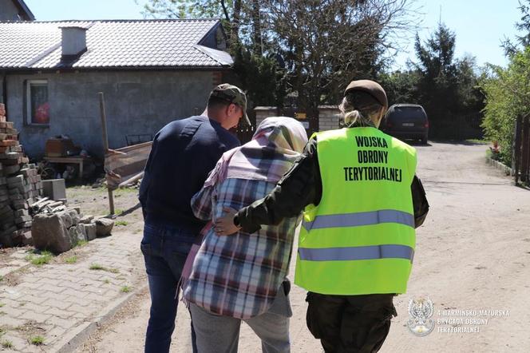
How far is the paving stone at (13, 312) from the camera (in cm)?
455.9
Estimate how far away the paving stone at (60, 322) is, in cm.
438.7
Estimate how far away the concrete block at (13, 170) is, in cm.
696.5
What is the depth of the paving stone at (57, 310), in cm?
458.2
